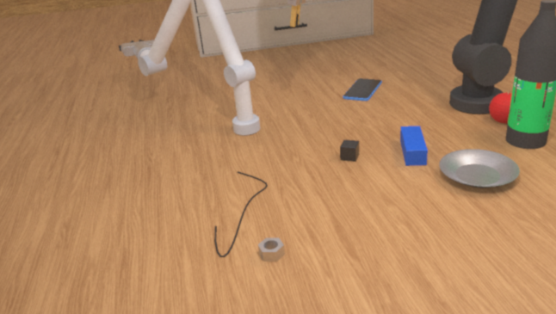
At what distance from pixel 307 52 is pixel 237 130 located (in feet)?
2.318

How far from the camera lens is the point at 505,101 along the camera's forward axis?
1188 millimetres

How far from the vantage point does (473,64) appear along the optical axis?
122.4 centimetres

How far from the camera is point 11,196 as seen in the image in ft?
3.680

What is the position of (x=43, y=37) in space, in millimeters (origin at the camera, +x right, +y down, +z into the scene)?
(-1077, -550, 2425)

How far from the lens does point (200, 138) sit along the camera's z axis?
1.299m

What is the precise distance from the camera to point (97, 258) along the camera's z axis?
90.0 centimetres

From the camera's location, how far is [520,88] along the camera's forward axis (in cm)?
106.4

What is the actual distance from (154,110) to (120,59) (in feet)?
1.984

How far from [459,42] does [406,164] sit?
43.2 centimetres

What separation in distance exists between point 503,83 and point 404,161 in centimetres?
57.1

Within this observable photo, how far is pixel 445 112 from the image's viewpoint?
1317 millimetres

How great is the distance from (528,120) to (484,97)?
0.227m

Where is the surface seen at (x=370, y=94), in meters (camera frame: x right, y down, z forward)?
(0.265, -0.180, 1.450)

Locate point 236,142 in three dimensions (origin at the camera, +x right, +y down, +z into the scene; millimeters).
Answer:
(-102, -36, 1264)

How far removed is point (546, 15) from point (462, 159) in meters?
0.331

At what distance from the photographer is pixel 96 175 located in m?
1.175

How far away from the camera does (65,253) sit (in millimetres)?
922
